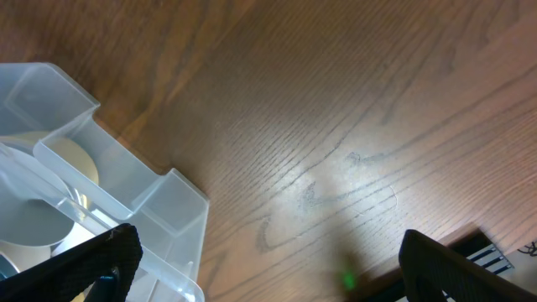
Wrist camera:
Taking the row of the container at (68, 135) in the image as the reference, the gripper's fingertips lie below it.
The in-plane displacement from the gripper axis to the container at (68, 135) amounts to 21.9 cm left and 3.8 cm down.
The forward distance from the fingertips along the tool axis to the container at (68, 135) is 20.3 cm.
